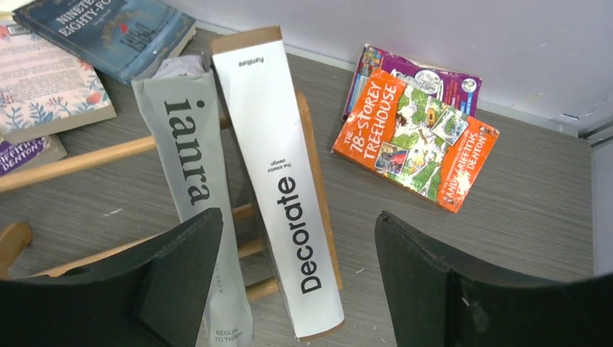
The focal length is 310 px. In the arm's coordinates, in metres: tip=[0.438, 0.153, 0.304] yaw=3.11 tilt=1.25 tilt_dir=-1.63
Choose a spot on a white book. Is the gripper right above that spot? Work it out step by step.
White book: pixel (249, 58)
Going straight down, the gripper lands at: (290, 237)
Gap right in the picture ≈ -0.028 m
Gap up in the picture ≈ 0.091 m
Picture right, in the arm's axes = (cos(yaw), sin(yaw)) = (cos(3.11), sin(3.11)) = (-1.000, 0.032)
Picture up, in the arm's axes = (-sin(yaw), cos(yaw)) = (-0.032, -1.000)
Move = gap right × picture right + gap up × picture up = -0.028 × (-1.000, 0.032) + 0.091 × (-0.032, -1.000) = (0.025, -0.092) m
Goal = tip + move = (0.438, 0.153) + (0.025, -0.092) = (0.463, 0.061) m
Distance to move = √(0.025² + (-0.092)²) = 0.095 m
Lined up (within 0.02 m)? 0.095 ≥ 0.02, so no
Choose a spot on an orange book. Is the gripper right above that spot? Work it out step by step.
Orange book: pixel (407, 136)
Going straight down, the gripper lands at: (290, 237)
Gap right in the picture ≈ 0.171 m
Gap up in the picture ≈ 0.174 m
Picture right, in the arm's axes = (cos(yaw), sin(yaw)) = (cos(3.11), sin(3.11)) = (-1.000, 0.032)
Picture up, in the arm's axes = (-sin(yaw), cos(yaw)) = (-0.032, -1.000)
Move = gap right × picture right + gap up × picture up = 0.171 × (-1.000, 0.032) + 0.174 × (-0.032, -1.000) = (-0.177, -0.169) m
Goal = tip + move = (0.438, 0.153) + (-0.177, -0.169) = (0.261, -0.016) m
Distance to move = √((-0.177)² + (-0.169)²) = 0.245 m
Lined up (within 0.02 m)? 0.245 ≥ 0.02, so no
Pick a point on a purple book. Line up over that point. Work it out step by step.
Purple book: pixel (454, 87)
Going straight down, the gripper lands at: (290, 237)
Gap right in the picture ≈ 0.263 m
Gap up in the picture ≈ 0.273 m
Picture right, in the arm's axes = (cos(yaw), sin(yaw)) = (cos(3.11), sin(3.11)) = (-1.000, 0.032)
Picture up, in the arm's axes = (-sin(yaw), cos(yaw)) = (-0.032, -1.000)
Move = gap right × picture right + gap up × picture up = 0.263 × (-1.000, 0.032) + 0.273 × (-0.032, -1.000) = (-0.272, -0.265) m
Goal = tip + move = (0.438, 0.153) + (-0.272, -0.265) = (0.166, -0.112) m
Distance to move = √((-0.272)² + (-0.265)²) = 0.380 m
Already lined up (within 0.02 m)? 0.380 ≥ 0.02, so no
